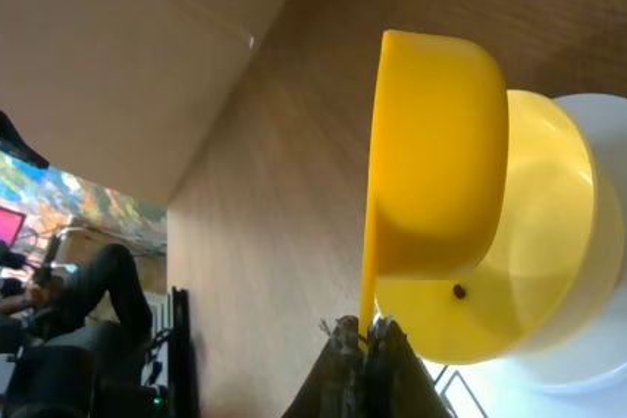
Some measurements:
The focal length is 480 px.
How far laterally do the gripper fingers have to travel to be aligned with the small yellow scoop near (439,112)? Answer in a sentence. My estimate is 1.4 centimeters right.
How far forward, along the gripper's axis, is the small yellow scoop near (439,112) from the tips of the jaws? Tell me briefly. 2.6 centimeters forward.
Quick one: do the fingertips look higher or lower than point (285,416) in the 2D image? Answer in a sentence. The fingertips are higher in the 2D image.
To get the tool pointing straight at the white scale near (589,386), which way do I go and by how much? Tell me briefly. 8.4 centimeters right and 8.4 centimeters down, then it's aligned.
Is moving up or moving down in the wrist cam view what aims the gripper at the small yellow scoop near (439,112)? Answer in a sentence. It's up.
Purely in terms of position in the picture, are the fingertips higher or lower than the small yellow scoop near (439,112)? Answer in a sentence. In the picture, the fingertips appear lower than the small yellow scoop near (439,112).
